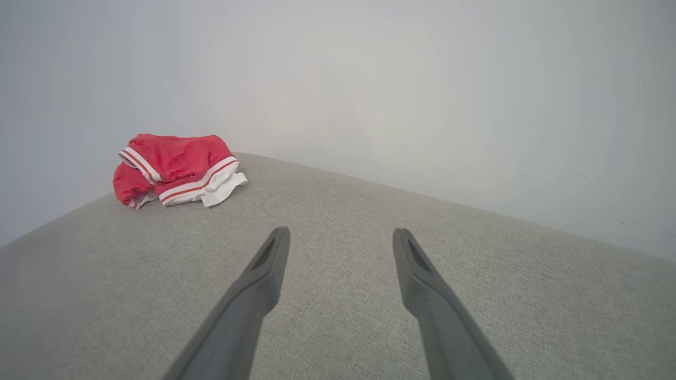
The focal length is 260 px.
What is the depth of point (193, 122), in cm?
85.3
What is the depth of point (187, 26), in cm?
67.2
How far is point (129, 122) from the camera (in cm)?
80.4
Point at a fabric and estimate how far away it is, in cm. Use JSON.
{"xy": [118, 276], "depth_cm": 27.7}
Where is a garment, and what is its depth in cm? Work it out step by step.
Location: (186, 167)
Opposite edges: (116, 171), (238, 169)
Size in pixels = sqrt((238 - 116)^2 + (171 - 169)^2) = 122 px
Physical size: about 18.2 cm
Depth = focal length * physical size / size in pixels = 260 * 18.2 / 122 = 38.8 cm
